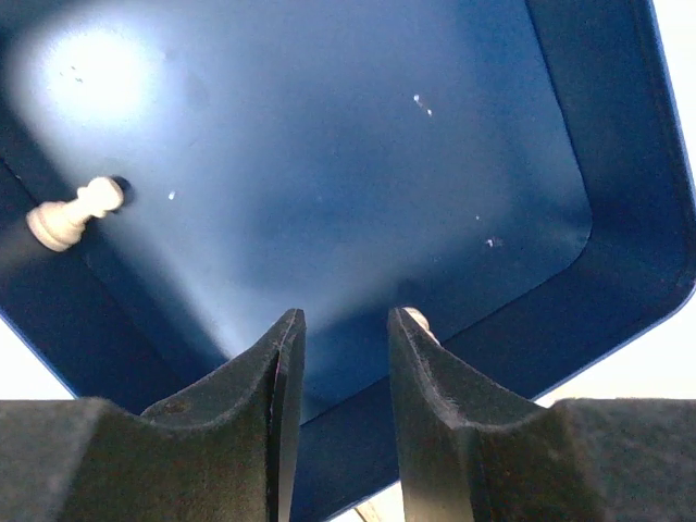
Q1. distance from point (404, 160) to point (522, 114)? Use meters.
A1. 0.051 m

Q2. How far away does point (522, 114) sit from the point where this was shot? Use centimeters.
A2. 18.4 cm

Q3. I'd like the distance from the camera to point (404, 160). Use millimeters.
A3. 181 mm

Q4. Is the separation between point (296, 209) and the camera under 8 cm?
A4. nope

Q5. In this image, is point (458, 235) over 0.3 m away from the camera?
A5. nope

